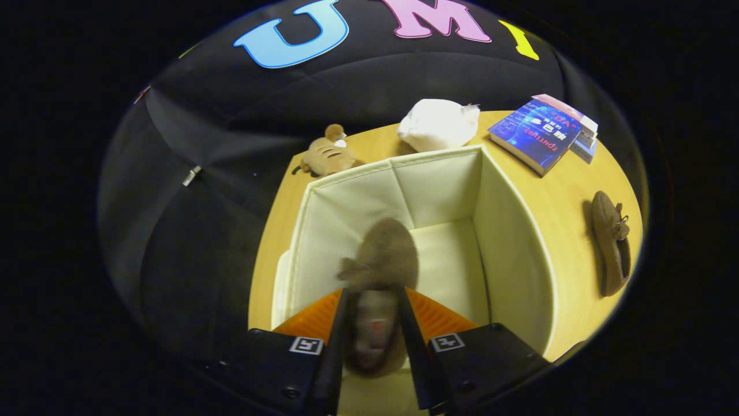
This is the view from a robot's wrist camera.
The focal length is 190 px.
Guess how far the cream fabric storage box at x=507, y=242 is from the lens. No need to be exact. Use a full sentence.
The cream fabric storage box at x=507, y=242 is at a depth of 145 millimeters.

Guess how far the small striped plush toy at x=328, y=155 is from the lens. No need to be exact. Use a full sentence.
The small striped plush toy at x=328, y=155 is at a depth of 406 millimeters.

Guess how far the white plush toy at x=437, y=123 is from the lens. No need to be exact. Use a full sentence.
The white plush toy at x=437, y=123 is at a depth of 296 millimeters.

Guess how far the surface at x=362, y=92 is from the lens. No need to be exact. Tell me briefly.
The surface at x=362, y=92 is at a depth of 457 millimeters.

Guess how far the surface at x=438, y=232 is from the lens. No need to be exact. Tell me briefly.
The surface at x=438, y=232 is at a depth of 281 millimeters.

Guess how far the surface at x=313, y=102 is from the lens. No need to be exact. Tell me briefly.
The surface at x=313, y=102 is at a depth of 473 millimeters.

